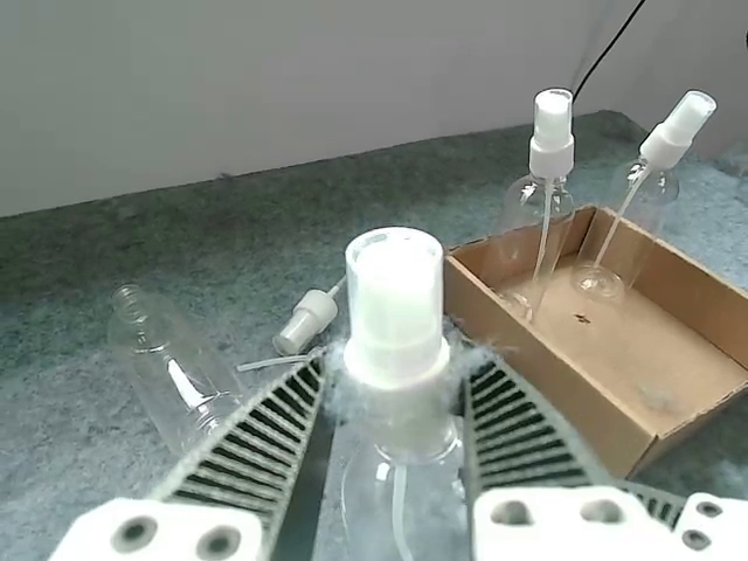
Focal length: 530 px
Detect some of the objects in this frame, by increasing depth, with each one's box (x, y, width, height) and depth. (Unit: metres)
white spray nozzle: [346, 228, 97, 150], 0.097 m
white spray nozzle: [529, 89, 45, 90], 0.277 m
clear plastic bottle: [109, 285, 134, 170], 0.291 m
white spray nozzle: [640, 90, 76, 79], 0.318 m
white spray nozzle: [272, 285, 67, 71], 0.320 m
brown cardboard box: [444, 207, 304, 270], 0.327 m

